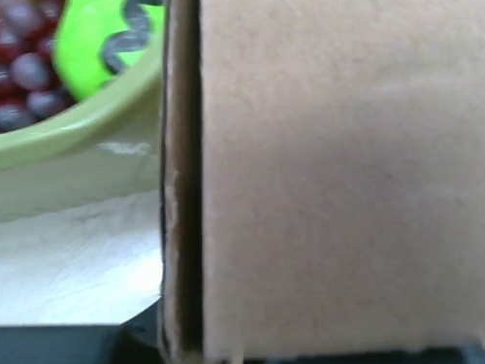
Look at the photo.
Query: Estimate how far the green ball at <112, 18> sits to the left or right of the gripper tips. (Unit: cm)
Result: 5.1 centimeters left
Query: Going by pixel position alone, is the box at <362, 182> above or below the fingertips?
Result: Above
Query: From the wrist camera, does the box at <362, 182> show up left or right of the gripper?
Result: Right
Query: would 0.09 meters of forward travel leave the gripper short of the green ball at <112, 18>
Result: No
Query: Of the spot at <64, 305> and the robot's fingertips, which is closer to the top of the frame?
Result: The robot's fingertips
